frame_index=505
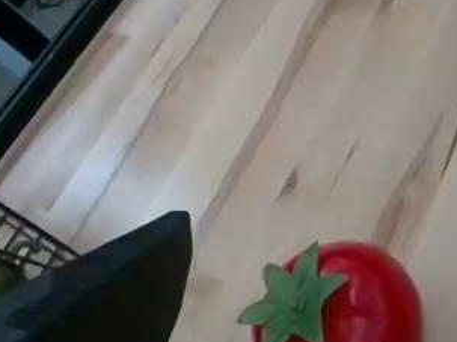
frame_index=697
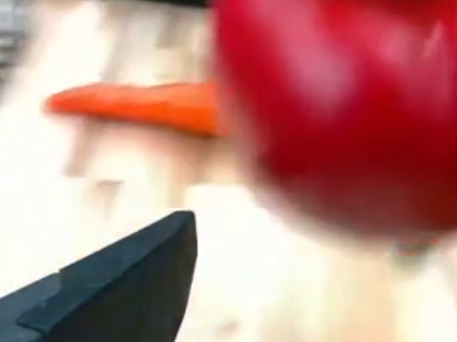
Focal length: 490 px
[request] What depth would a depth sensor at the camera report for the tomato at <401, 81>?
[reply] 7.2 cm
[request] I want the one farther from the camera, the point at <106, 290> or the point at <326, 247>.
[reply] the point at <326, 247>
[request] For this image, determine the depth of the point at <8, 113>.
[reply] 40.4 cm
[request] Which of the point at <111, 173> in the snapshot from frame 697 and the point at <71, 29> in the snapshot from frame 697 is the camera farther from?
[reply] the point at <71, 29> in the snapshot from frame 697
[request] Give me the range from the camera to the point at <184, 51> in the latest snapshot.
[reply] 49.5 cm
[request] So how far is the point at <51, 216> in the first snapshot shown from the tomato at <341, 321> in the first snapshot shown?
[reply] 27.0 cm
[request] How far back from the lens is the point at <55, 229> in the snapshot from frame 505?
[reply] 37.5 cm
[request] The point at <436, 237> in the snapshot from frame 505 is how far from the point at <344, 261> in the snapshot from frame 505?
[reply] 7.1 cm
